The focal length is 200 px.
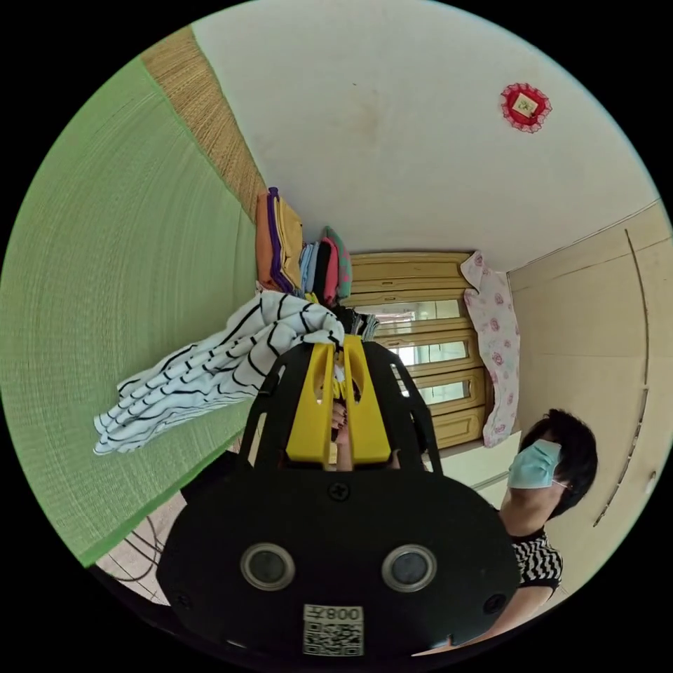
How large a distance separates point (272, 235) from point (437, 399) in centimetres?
255.5

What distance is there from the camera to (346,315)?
1701mm

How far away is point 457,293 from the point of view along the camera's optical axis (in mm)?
2350

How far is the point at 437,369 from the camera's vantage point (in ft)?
7.698

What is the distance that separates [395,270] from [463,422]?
2231 mm

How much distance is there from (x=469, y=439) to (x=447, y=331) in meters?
1.578

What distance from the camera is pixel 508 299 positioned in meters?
2.310

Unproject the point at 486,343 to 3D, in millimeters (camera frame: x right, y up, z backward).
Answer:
(1912, -28, -2160)

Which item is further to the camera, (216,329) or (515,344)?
(515,344)

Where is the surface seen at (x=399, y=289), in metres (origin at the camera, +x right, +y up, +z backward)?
(0.750, 0.641, -2.347)

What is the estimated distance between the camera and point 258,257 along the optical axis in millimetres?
989

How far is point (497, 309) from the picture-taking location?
2262 millimetres

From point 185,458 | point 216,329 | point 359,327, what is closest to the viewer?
point 185,458

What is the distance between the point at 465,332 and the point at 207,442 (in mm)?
2824

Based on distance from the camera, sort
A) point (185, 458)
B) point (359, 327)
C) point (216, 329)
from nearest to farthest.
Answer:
point (185, 458)
point (216, 329)
point (359, 327)

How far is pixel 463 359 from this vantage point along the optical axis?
91.79 inches

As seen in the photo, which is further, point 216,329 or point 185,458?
point 216,329

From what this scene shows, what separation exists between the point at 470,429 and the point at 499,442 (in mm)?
569

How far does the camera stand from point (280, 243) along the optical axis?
0.974m

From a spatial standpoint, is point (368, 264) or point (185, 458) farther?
point (368, 264)

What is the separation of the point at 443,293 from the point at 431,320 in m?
0.407

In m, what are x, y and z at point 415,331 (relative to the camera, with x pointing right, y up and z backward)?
(0.939, 0.129, -2.351)

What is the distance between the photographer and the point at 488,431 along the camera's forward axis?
6.967ft
